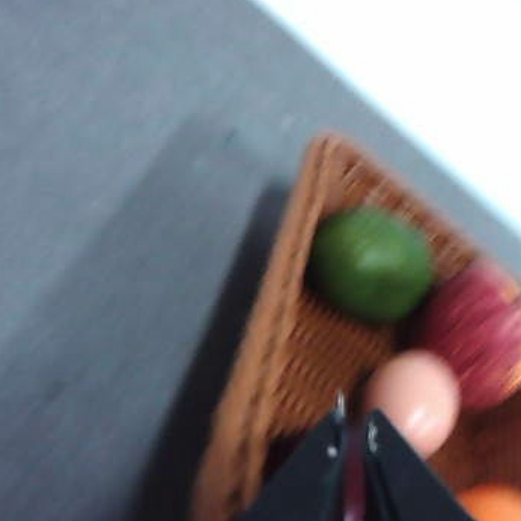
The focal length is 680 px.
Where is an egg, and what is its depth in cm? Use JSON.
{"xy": [411, 402], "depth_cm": 29.3}
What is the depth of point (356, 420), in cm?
31.3
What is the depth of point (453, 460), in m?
0.350
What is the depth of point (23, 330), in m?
0.238
